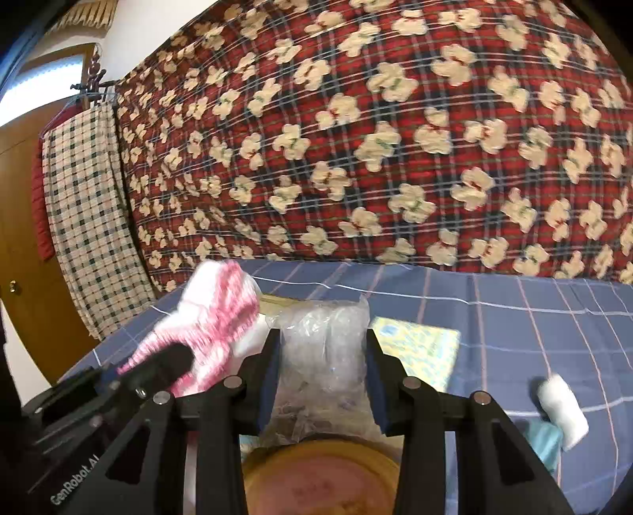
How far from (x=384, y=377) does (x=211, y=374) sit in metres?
0.09

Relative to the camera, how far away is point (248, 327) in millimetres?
138

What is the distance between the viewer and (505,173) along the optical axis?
27.7 centimetres

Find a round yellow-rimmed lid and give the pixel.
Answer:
(321, 475)

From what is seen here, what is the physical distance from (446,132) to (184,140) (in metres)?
0.60

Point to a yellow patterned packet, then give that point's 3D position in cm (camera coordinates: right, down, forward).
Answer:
(419, 353), at (8.5, 6.7, 18.5)

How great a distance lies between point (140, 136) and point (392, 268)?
0.86 m

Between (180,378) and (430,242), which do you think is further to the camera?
(430,242)

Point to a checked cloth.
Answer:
(87, 214)

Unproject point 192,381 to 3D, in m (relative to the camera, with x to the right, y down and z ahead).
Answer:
(-0.068, 0.059, 0.109)

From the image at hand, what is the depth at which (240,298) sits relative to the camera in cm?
12.8

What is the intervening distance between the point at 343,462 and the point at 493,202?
15.96 inches

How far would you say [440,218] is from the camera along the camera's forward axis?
0.36 meters

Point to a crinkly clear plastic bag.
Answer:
(323, 349)

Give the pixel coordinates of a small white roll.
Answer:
(562, 412)

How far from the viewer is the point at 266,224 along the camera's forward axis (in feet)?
1.70

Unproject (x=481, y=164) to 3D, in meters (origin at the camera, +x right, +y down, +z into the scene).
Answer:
(0.252, -0.168, 0.289)

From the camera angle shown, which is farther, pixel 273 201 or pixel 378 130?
pixel 273 201

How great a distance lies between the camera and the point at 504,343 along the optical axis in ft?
0.73

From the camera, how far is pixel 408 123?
302 millimetres

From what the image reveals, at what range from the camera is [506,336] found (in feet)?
0.76

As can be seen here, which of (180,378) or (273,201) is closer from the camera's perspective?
(180,378)
